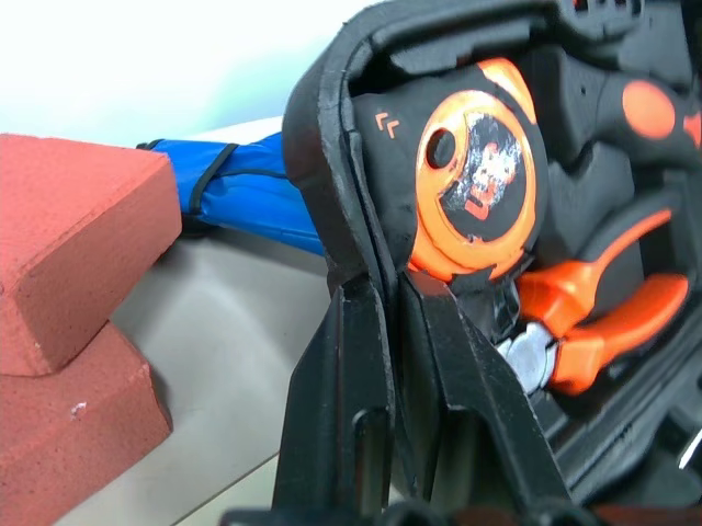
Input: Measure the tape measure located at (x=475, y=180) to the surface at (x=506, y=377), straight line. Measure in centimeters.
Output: Somewhere around 5.9 centimeters.
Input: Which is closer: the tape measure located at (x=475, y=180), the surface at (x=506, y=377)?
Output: The surface at (x=506, y=377), I think.
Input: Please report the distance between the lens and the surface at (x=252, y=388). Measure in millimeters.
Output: About 220 millimeters from the camera.
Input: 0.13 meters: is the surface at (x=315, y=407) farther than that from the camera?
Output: nope
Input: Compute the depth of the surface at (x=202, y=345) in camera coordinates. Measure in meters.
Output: 0.241 meters, roughly.
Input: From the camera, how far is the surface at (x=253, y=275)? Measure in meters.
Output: Close to 0.287 meters.
